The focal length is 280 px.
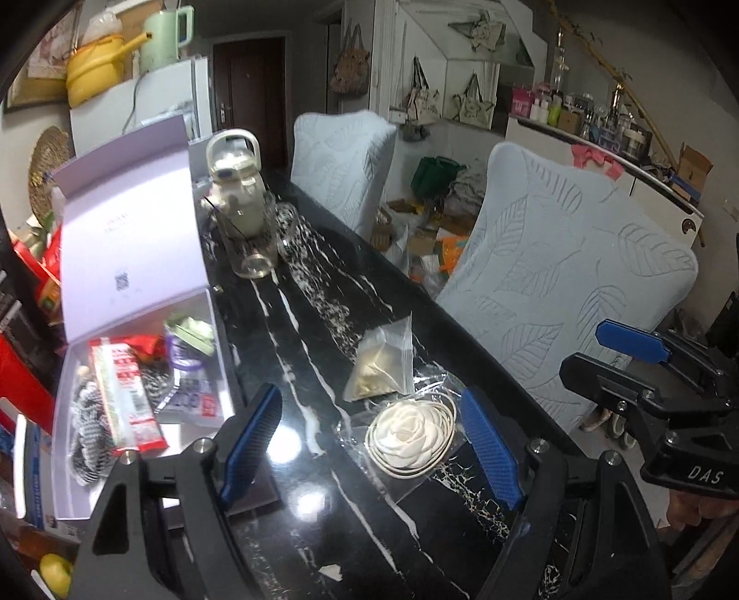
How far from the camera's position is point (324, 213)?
56.4 cm

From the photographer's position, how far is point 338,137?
1.991 ft

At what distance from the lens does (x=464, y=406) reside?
0.365ft

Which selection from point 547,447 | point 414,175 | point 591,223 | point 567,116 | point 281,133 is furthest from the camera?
point 281,133

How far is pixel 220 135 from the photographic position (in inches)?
13.99

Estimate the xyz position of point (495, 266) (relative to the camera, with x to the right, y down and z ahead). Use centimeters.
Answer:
(24.6, -8.8, 50.5)

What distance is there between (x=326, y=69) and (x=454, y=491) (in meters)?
3.347

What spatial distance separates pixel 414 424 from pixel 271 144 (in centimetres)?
399.5

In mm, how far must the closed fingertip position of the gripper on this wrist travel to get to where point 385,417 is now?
120

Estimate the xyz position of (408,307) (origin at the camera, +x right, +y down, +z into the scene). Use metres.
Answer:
(0.051, -0.006, 0.362)

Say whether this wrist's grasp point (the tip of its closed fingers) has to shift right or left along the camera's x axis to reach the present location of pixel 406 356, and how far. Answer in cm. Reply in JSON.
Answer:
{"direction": "right", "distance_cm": 3.6}

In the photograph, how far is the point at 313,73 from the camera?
229.1 centimetres

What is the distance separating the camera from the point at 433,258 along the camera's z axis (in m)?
1.421

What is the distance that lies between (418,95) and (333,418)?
81.16 inches

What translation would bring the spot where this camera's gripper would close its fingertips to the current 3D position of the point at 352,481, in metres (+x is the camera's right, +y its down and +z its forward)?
(-0.012, 0.105, 0.073)

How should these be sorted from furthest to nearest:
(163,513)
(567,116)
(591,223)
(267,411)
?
(567,116) > (591,223) > (163,513) > (267,411)

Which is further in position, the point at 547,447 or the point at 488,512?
the point at 488,512

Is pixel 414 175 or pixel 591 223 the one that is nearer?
pixel 591 223

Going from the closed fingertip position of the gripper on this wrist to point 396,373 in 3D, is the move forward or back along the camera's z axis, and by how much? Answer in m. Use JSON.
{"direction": "forward", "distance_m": 0.113}

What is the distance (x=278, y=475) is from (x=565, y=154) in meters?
1.615

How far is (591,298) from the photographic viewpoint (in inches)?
14.58

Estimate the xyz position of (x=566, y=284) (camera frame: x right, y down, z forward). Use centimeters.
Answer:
(34.5, -4.9, 40.5)

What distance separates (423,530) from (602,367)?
0.583ft

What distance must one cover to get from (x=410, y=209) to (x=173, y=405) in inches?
84.94

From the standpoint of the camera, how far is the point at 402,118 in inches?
63.61

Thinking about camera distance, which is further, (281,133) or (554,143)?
(281,133)

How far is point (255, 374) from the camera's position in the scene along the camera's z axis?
0.276 m
